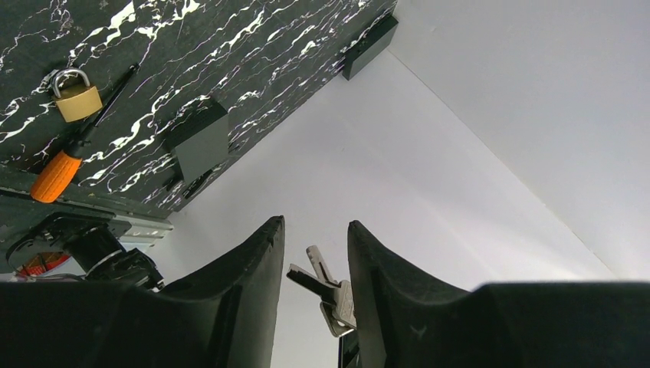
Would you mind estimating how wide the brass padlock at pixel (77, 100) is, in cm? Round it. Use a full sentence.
The real-world width of the brass padlock at pixel (77, 100) is close to 3 centimeters.

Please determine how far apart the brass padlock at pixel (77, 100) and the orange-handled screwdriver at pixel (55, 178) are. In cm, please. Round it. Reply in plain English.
Straight-line distance, the brass padlock at pixel (77, 100) to the orange-handled screwdriver at pixel (55, 178): 10 centimeters.

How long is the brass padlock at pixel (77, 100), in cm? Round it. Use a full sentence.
At full length, the brass padlock at pixel (77, 100) measures close to 5 centimeters.

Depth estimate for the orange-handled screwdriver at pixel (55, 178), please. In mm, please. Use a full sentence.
The orange-handled screwdriver at pixel (55, 178) has a depth from the camera of 354 millimeters.

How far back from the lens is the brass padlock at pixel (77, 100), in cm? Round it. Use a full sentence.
The distance between the lens and the brass padlock at pixel (77, 100) is 31 centimeters.

